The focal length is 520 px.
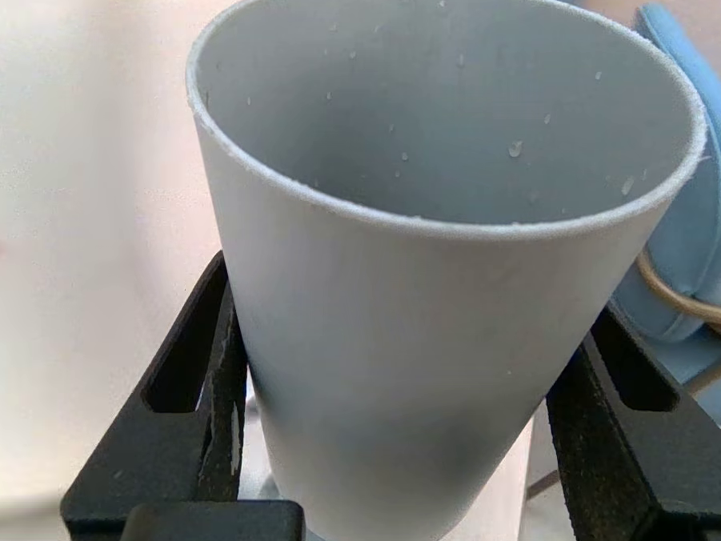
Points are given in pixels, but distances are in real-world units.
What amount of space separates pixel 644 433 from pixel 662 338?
0.74 meters

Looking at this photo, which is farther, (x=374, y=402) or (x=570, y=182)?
(x=570, y=182)

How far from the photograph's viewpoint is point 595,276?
6.2 centimetres

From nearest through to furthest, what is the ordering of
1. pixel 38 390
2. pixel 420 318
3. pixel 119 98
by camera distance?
pixel 420 318, pixel 119 98, pixel 38 390

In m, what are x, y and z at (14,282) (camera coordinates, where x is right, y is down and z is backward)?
(-0.088, 0.003, -0.129)

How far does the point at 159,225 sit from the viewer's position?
154 mm

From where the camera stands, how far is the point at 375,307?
0.200 feet

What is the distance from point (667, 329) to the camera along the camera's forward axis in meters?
0.69

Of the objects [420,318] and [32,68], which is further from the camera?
[32,68]

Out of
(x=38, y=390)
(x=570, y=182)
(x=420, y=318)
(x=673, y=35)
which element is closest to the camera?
(x=420, y=318)

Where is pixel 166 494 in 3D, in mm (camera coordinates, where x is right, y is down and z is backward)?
(-26, 30, -68)

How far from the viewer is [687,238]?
0.60 meters

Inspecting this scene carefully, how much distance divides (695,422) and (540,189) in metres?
0.05

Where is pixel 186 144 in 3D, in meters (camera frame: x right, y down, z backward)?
(-0.053, -0.038, -0.156)

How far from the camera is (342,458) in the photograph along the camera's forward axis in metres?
0.09

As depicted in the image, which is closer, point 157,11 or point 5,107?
point 5,107

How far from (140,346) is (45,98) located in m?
0.09

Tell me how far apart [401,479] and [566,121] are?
72 millimetres

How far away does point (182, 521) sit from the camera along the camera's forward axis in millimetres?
61

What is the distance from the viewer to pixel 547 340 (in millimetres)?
69

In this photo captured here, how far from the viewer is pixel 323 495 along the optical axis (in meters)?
0.11

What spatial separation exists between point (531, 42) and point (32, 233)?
12.0 centimetres

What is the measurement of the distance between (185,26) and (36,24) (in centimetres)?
5.0
